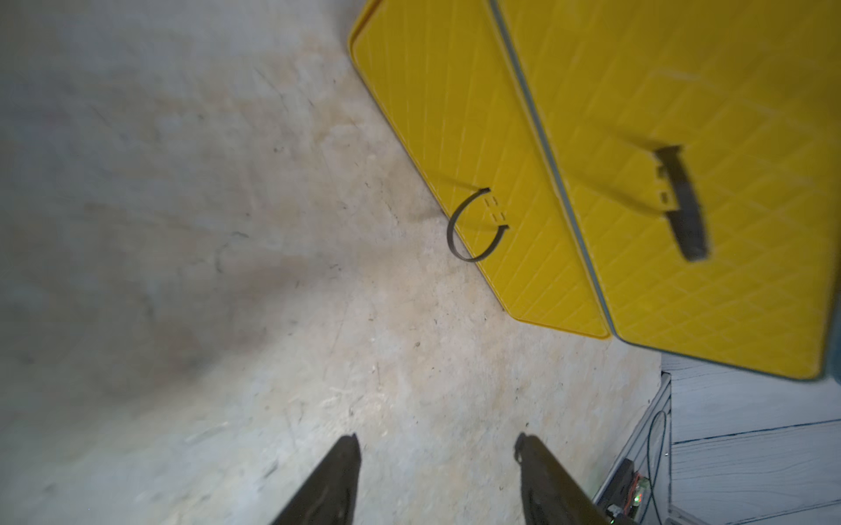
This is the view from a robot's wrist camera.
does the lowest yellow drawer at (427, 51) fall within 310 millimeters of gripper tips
yes
